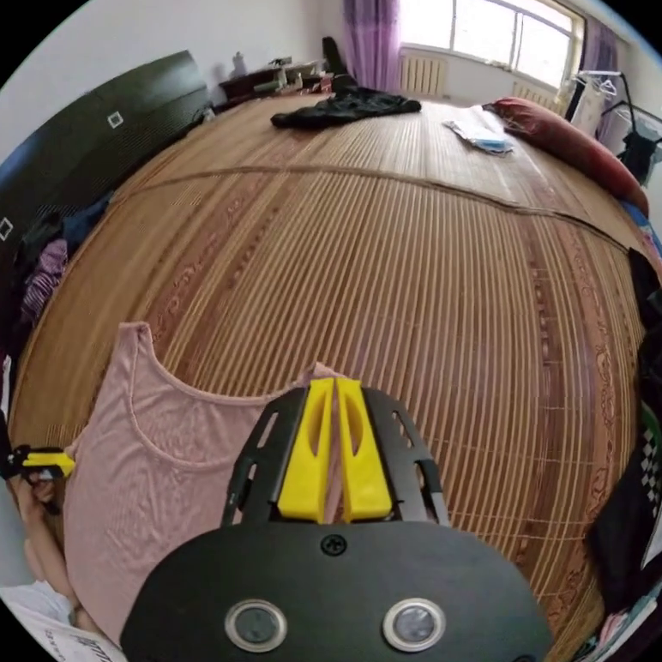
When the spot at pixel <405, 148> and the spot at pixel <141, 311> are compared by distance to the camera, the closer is the spot at pixel <141, 311>.
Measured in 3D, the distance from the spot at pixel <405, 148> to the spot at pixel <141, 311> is 72 centimeters.
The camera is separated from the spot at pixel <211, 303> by 35 centimeters.
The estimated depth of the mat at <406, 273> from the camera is 33 centimeters.
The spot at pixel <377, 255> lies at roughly 35 centimeters from the camera.
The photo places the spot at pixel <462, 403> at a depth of 25 centimeters.
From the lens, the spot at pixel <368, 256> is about 35 centimeters away.
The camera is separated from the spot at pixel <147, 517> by 20 centimeters.
